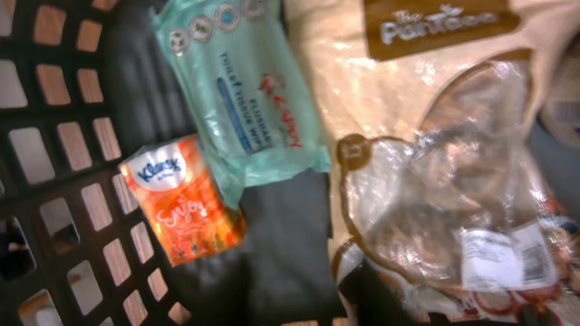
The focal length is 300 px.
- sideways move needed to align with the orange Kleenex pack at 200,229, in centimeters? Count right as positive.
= -5.6
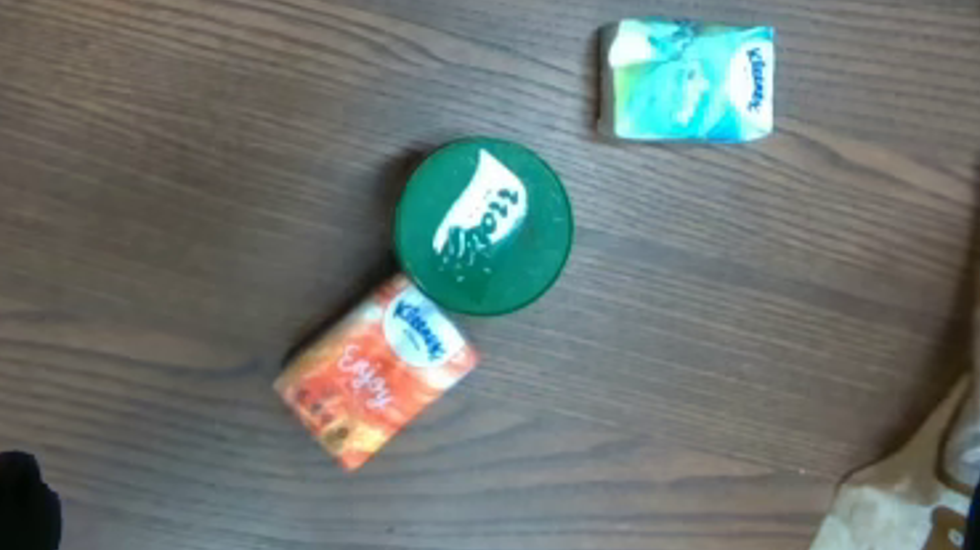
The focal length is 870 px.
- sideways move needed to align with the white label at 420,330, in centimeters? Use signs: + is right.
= -2.2
